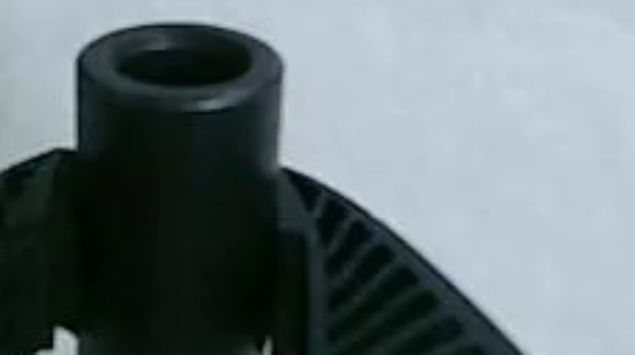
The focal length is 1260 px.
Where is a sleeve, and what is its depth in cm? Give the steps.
Location: (180, 160)
Edge pixels: (68, 233), (309, 233)
Size in pixels = 309 − 68 = 241 px
Physical size ≈ 2.4 cm
Distance = focal length × physical size / size in pixels = 1260 × 2.4 / 241 = 12.5 cm
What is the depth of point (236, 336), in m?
0.128
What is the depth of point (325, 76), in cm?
20.8
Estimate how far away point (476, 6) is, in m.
0.213
